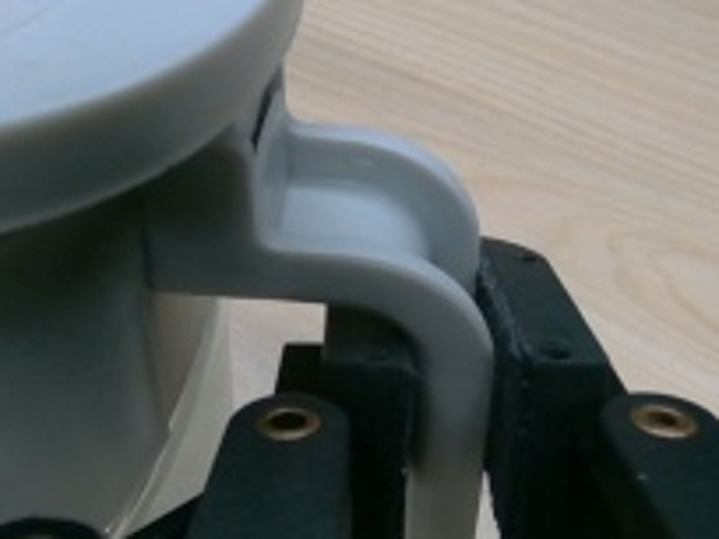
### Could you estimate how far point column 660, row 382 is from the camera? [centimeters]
18.9 centimeters

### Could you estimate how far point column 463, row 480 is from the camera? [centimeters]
8.8 centimeters

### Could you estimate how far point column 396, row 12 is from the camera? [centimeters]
28.7 centimeters

